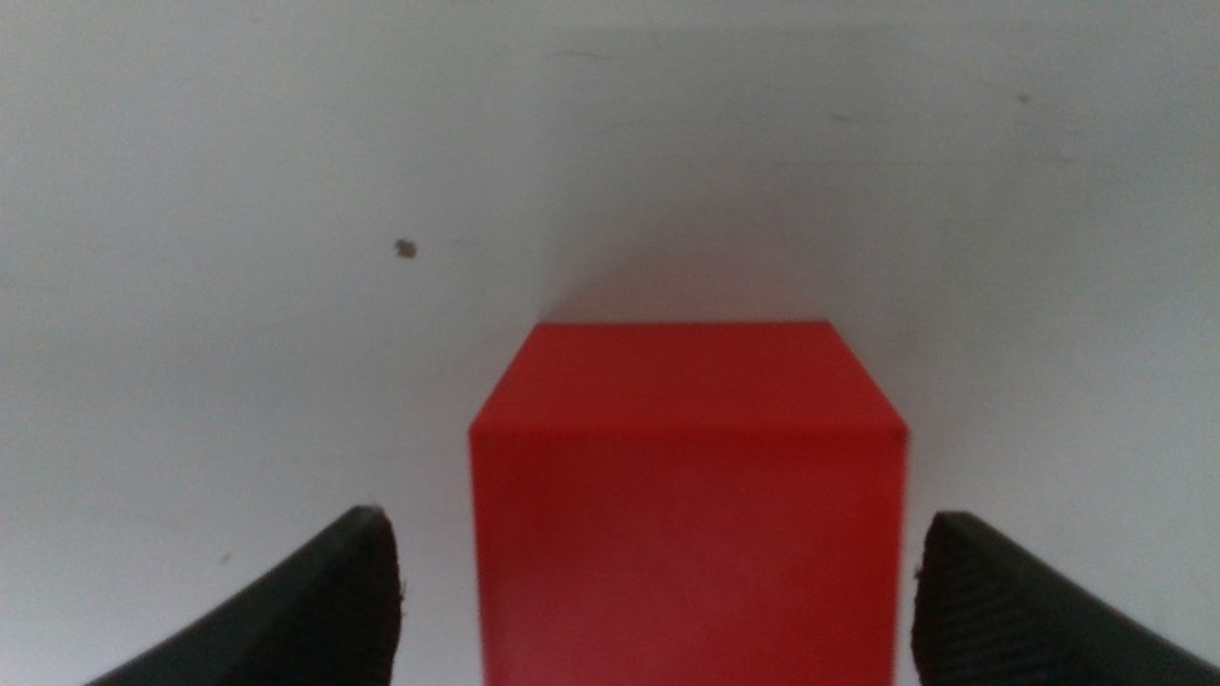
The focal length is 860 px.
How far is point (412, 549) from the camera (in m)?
0.15
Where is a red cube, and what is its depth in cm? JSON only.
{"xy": [687, 504], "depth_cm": 9.9}
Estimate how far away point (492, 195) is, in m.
0.14
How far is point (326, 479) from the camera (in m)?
0.15
